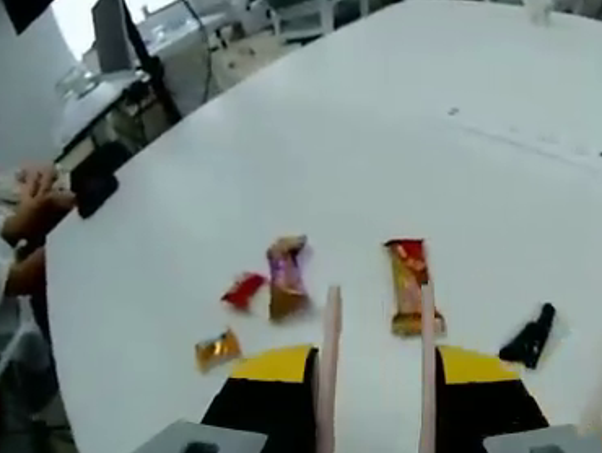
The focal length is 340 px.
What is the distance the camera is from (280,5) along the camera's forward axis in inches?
68.20

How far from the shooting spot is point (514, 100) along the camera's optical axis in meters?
0.367

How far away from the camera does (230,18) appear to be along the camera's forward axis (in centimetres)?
381.1

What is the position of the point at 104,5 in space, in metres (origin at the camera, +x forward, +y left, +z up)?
(0.644, 0.540, 0.521)

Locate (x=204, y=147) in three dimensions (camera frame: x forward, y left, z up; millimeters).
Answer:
(541, 162, 124)

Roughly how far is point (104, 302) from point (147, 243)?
0.316ft

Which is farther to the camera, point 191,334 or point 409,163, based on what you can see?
point 409,163

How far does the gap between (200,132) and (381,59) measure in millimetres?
357

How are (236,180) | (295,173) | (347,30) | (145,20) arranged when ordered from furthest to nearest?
(145,20) > (347,30) > (236,180) > (295,173)

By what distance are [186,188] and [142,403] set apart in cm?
29.8

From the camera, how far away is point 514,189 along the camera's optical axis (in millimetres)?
278

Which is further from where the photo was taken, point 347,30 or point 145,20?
point 145,20

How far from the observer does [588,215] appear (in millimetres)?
226

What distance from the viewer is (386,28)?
2.280 ft

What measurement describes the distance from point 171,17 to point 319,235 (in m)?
4.566

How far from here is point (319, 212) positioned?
0.349 metres

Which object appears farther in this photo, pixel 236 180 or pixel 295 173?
pixel 236 180

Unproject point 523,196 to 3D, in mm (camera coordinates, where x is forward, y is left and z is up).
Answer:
(269, -203, 24)

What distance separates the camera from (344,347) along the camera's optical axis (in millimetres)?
244

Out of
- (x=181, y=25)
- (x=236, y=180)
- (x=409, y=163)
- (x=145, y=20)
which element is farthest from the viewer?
(x=145, y=20)

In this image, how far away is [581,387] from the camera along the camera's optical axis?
0.498 ft

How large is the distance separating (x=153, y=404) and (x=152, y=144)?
20.62 inches

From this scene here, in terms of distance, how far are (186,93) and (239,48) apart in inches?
83.19
